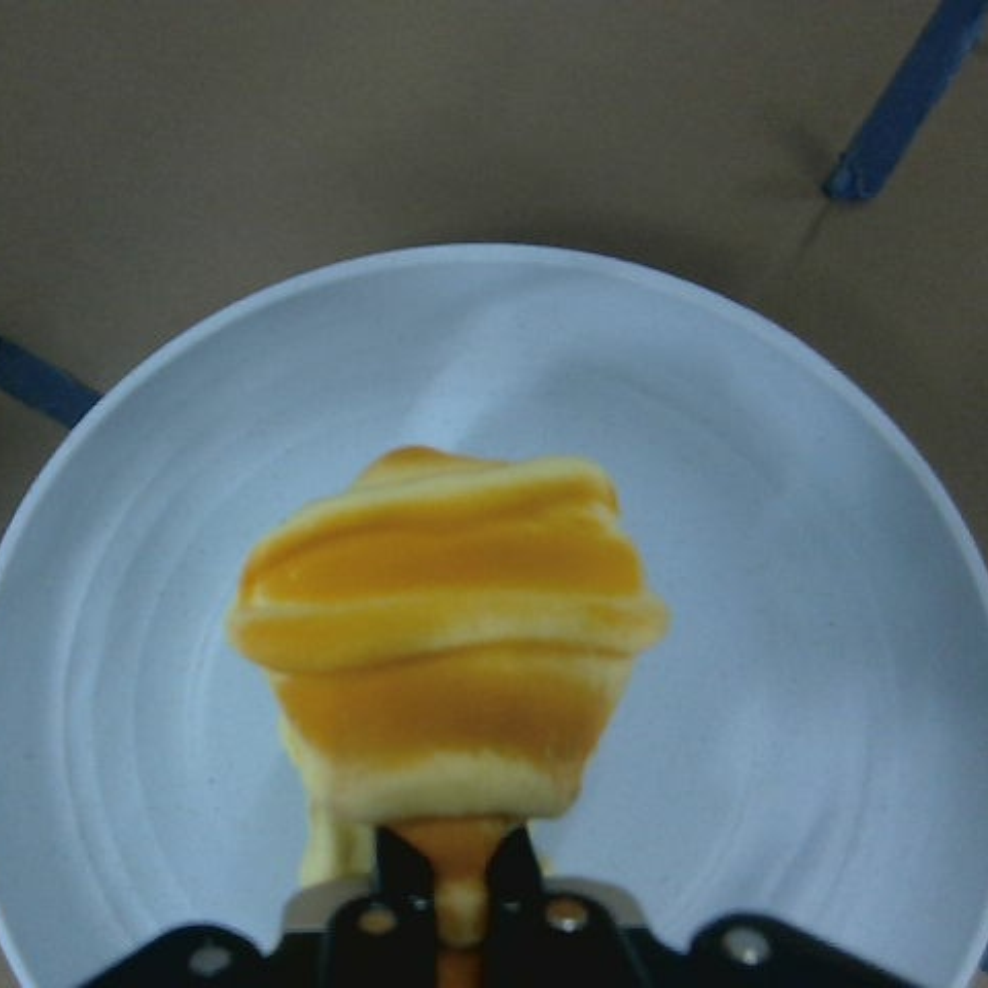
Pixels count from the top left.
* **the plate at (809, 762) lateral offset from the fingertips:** Right 79mm
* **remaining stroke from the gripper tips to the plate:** 39mm
